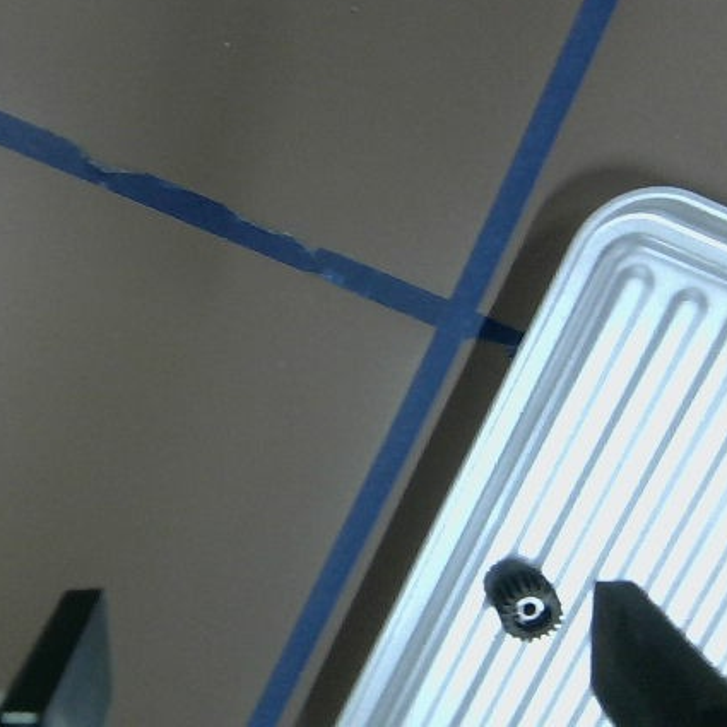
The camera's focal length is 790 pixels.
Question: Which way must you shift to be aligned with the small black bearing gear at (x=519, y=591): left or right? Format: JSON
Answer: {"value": "right"}

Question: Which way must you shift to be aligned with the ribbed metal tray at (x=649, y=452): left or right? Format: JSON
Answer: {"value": "right"}

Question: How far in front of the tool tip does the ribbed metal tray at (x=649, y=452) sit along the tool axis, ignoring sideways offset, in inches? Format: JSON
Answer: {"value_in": 4.2}

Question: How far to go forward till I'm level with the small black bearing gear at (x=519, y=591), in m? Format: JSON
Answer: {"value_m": 0.102}

